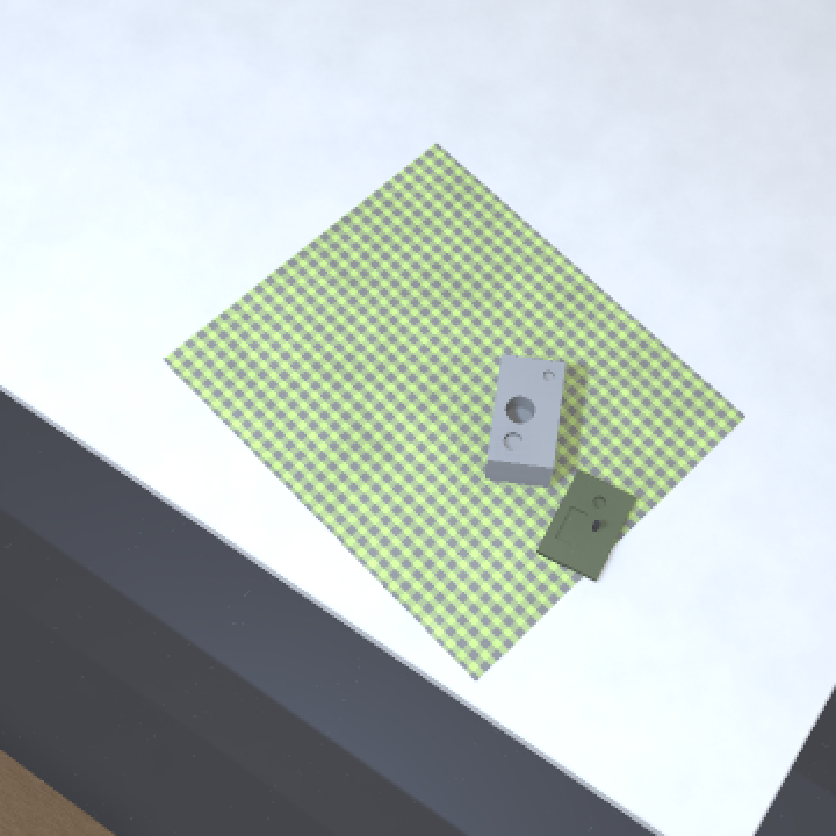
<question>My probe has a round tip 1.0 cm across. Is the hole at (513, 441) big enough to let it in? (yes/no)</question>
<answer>yes</answer>
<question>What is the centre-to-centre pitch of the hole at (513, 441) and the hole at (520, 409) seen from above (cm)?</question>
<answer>2.9 cm</answer>
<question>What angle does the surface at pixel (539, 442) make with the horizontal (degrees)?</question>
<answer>0 deg</answer>
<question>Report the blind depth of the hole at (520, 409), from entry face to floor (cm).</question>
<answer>2.3 cm</answer>
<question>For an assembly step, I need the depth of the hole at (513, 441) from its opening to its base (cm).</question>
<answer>0.7 cm</answer>
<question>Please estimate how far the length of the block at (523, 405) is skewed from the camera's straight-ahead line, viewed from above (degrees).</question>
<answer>10 deg</answer>
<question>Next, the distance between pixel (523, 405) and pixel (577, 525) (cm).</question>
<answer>11.3 cm</answer>
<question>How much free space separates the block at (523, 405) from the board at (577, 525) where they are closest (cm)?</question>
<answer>1.6 cm</answer>
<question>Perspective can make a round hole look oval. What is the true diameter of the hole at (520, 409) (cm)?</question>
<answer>2.5 cm</answer>
